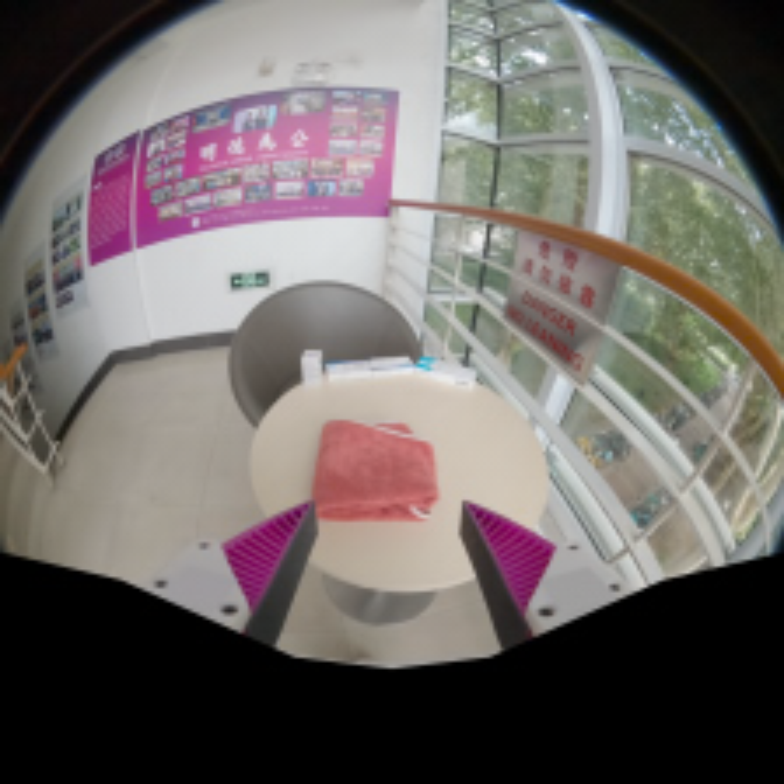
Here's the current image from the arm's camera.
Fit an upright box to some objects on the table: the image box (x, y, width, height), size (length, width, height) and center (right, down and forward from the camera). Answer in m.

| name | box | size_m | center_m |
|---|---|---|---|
| red towel | [312, 420, 126, 102] | [0.196, 0.184, 0.055] | [-0.025, 0.127, 0.503] |

